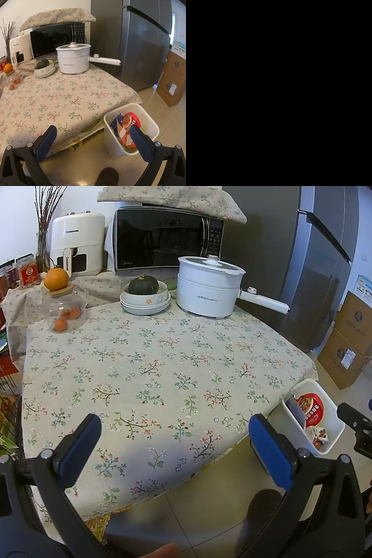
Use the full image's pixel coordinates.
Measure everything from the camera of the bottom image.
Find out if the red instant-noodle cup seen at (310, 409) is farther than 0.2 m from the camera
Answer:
yes
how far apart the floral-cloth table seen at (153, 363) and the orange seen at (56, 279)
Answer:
around 0.370 m
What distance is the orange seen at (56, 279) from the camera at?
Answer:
around 0.335 m
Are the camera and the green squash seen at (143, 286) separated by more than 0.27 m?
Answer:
yes
